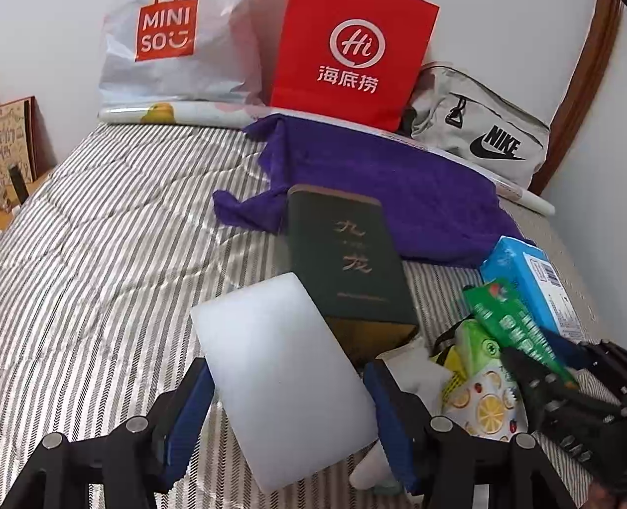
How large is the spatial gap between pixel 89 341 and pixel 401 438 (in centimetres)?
20.3

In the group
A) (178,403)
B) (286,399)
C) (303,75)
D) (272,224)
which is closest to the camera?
(178,403)

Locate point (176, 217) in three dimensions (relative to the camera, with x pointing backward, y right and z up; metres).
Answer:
(-0.266, -0.127, 0.037)

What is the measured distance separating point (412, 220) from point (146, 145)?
346 mm

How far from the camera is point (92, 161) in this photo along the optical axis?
29.9cm

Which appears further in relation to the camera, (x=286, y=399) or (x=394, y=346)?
(x=394, y=346)

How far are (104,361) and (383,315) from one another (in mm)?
181

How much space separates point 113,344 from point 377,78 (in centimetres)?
49.9

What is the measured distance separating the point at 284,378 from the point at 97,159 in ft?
1.210

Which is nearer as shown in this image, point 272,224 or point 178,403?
point 178,403

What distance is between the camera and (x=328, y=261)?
18.2 cm

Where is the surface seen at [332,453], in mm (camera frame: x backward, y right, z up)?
(-96, 9, -73)

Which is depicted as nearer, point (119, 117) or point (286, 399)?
point (286, 399)

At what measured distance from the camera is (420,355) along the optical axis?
170mm

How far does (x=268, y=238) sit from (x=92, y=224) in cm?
17.4

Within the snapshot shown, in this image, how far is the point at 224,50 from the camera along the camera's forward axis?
13.26 inches

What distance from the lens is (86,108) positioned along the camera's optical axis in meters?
0.472

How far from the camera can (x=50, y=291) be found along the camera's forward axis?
0.580 ft

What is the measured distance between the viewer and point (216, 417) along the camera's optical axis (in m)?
0.159

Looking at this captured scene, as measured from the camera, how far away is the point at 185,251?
0.242 m

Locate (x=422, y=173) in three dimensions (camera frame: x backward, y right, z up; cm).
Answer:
(-43.1, 16.5, 12.4)

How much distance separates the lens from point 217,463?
0.140 m

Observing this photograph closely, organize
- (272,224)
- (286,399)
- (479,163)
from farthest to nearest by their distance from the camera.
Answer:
(479,163) > (272,224) > (286,399)
